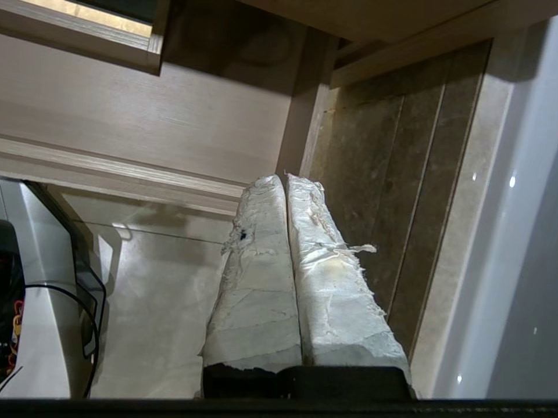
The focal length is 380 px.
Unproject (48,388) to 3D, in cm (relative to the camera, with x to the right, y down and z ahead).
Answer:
(-42.2, 32.9, 64.2)

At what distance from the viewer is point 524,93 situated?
48.1cm

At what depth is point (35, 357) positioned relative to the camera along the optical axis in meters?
0.633

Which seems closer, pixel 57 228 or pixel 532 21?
pixel 532 21

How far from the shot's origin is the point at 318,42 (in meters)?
0.625

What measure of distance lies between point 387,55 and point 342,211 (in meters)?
0.293

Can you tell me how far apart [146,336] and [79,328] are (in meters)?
0.248

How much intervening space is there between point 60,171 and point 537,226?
702mm

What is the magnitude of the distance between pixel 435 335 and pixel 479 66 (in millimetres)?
357

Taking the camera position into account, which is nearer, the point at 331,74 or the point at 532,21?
the point at 532,21

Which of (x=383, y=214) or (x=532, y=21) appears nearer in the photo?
(x=532, y=21)

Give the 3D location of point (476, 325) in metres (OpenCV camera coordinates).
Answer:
(0.264, 0.156, 0.515)

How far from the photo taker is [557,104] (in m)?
0.494

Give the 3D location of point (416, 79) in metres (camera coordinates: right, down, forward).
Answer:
(0.211, -0.201, 0.591)

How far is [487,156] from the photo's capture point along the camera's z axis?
1.624 ft

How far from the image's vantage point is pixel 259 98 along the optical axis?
681 millimetres

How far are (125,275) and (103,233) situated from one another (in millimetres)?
119

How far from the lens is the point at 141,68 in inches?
24.47

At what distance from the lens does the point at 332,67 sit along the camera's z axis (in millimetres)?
616

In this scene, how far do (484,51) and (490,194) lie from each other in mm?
179

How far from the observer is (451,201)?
50.3cm
